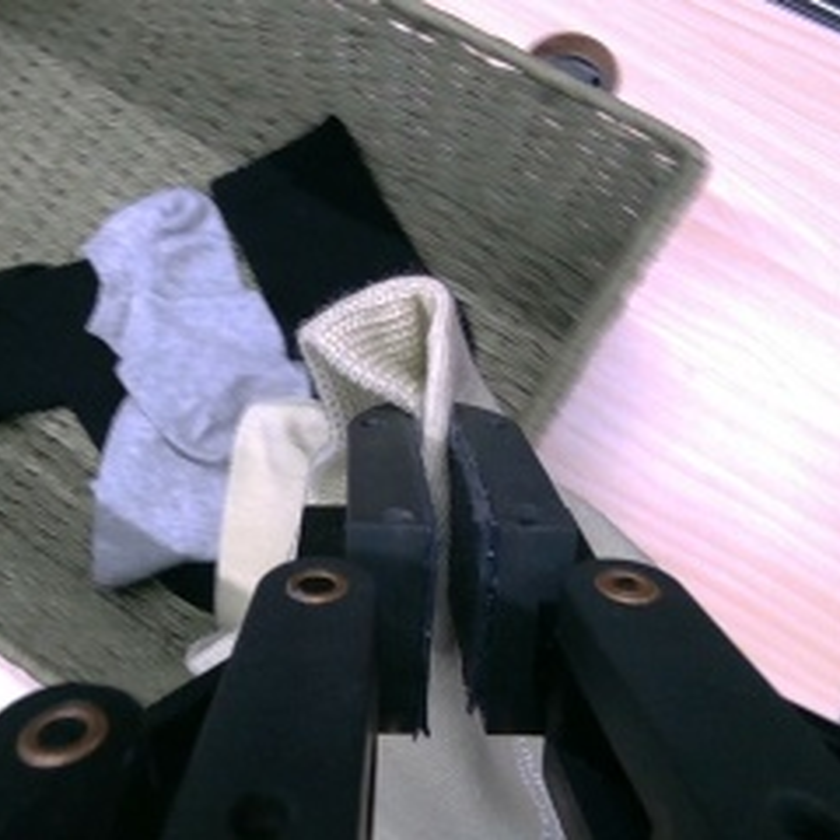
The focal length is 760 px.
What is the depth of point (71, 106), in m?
0.399
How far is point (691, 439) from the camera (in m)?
0.348
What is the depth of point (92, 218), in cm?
38.7
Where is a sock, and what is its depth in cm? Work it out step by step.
Location: (187, 327)
Edge pixels: (191, 189), (203, 557)
Size in pixels = sqrt((203 - 191)^2 + (557 - 189)^2) = 368 px
Actual size ≈ 17.4 cm
Depth = focal length * actual size / size in pixels = 760 * 17.4 / 368 = 35.9 cm
